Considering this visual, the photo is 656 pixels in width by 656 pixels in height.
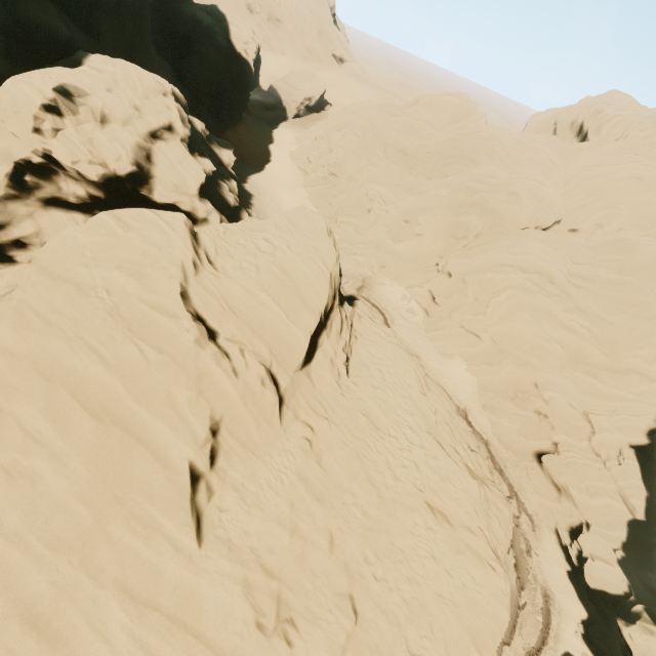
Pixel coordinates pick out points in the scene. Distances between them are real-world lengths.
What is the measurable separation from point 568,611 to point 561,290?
20963mm

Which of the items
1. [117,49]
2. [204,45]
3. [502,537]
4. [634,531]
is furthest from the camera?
[204,45]

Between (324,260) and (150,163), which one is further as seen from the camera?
(150,163)

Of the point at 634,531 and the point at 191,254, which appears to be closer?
the point at 191,254

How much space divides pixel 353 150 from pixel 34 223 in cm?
3122

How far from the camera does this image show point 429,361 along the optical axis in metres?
29.5

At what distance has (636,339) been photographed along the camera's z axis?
24.3m

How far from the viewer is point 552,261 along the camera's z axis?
87.5 feet

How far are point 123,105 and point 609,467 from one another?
39.9m

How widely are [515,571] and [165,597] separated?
21.0 meters

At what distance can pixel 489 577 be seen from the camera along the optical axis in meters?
12.3

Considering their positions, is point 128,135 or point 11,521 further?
point 128,135

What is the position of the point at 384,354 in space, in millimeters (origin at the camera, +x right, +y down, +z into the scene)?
(3236, 1487, 18656)

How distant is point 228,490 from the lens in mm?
10172

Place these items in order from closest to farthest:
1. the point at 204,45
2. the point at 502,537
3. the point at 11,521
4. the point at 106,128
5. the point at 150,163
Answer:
the point at 11,521
the point at 502,537
the point at 106,128
the point at 150,163
the point at 204,45

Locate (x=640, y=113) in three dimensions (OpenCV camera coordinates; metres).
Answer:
(35.15, -24.18, 36.94)

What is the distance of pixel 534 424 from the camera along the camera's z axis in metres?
25.0

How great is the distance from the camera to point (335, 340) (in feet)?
54.6

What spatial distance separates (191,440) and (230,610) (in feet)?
14.2

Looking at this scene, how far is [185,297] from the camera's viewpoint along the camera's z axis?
11266 millimetres

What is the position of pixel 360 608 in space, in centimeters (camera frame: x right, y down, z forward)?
(96, 833, 974)

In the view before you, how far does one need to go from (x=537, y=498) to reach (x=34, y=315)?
29255mm

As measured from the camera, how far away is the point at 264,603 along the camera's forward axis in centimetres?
853
